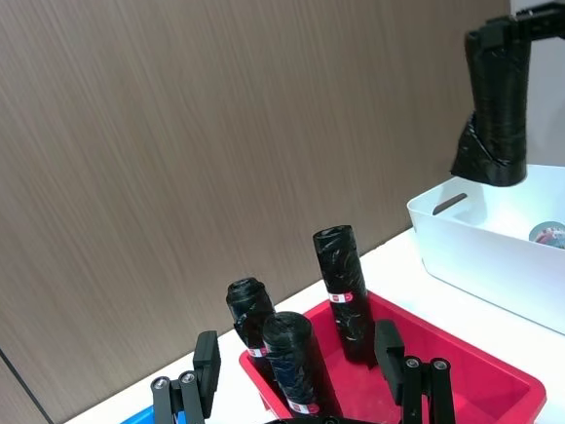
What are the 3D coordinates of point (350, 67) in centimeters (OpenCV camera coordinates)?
(10.9, -23.1, 61.5)

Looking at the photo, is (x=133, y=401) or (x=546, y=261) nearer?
(x=546, y=261)

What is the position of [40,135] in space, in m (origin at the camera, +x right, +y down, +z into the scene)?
(-0.285, -0.090, 0.447)

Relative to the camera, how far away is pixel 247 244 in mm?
595

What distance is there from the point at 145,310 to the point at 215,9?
0.42 m

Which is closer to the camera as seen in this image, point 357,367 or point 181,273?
point 357,367

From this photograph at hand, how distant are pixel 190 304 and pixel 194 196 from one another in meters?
0.16

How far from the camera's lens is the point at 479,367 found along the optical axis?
1.114 ft

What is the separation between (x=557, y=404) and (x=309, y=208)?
396 millimetres

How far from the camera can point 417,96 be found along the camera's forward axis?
68.7 cm

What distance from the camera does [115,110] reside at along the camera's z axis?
0.48 m

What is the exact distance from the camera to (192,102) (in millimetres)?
518

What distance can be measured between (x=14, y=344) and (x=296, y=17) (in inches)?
22.87

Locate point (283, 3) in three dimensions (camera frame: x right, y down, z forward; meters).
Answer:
(0.002, -0.298, 0.547)

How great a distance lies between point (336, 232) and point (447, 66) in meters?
0.46

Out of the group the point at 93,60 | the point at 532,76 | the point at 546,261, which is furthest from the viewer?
the point at 532,76

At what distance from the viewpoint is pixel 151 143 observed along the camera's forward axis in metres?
0.50

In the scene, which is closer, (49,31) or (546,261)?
(546,261)

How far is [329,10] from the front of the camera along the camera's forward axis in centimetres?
58.0

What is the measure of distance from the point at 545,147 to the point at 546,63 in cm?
17.0

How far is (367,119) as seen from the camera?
65.0cm

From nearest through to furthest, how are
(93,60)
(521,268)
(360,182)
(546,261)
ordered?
(546,261)
(521,268)
(93,60)
(360,182)

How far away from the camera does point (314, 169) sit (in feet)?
2.04
